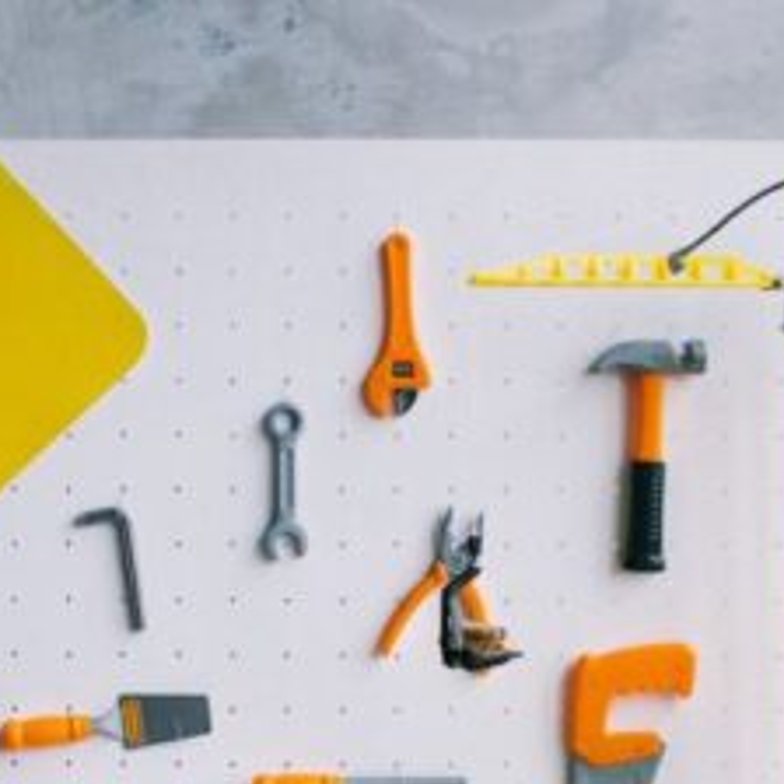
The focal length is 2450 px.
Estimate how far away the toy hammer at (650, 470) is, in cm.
234.6
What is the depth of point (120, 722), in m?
2.348
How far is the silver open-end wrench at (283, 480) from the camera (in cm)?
235.7
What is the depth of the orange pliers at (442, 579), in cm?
235.0
